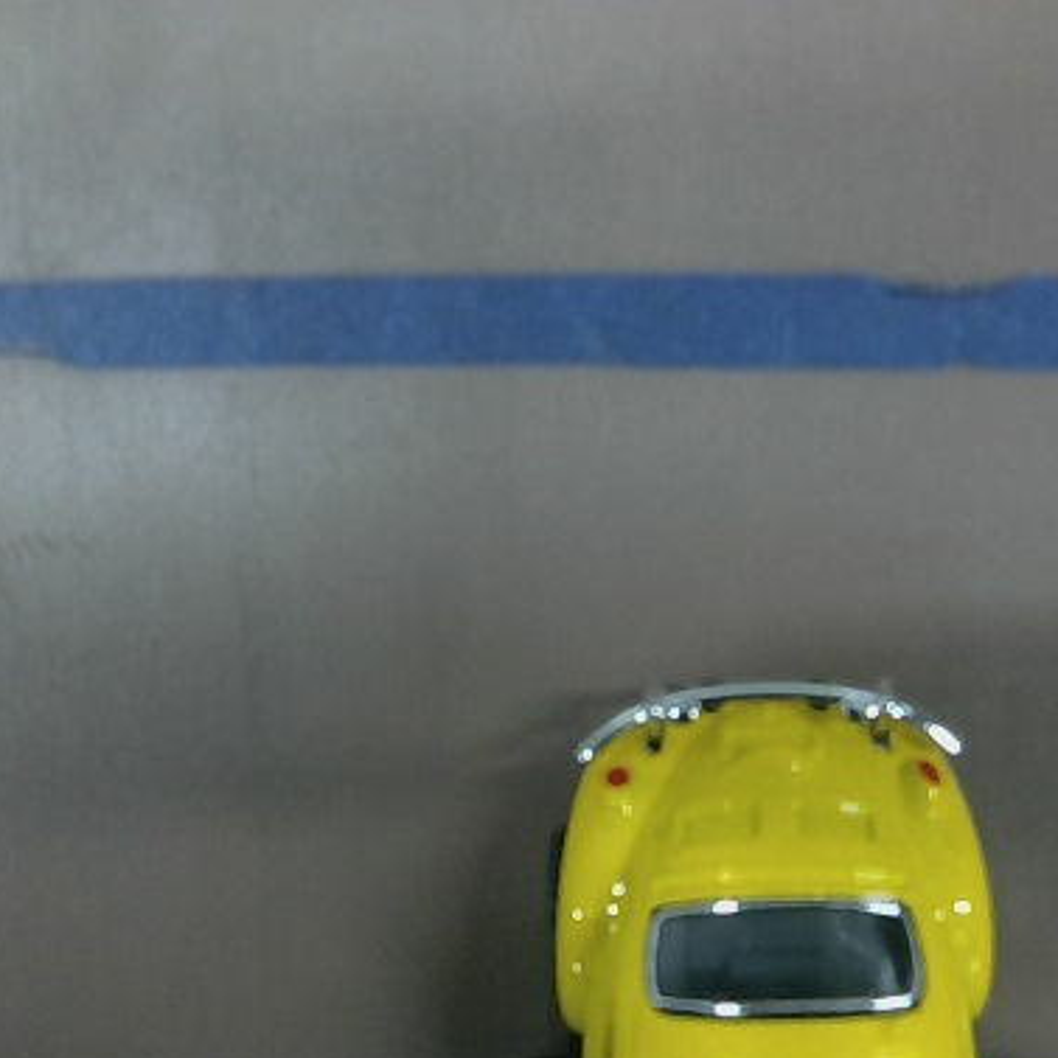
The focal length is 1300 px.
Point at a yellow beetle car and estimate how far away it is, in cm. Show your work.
Pixel: (778, 907)
Endpoints: (562, 1013), (978, 1013)
Apparent size = 978 - 562 = 416 px
Physical size ~ 4.3 cm
Distance from the camera = focal length * physical size / apparent size = 1300 * 4.3 / 416 = 13.4 cm
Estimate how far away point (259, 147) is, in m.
0.15
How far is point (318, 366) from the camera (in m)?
0.15
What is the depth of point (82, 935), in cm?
16.6
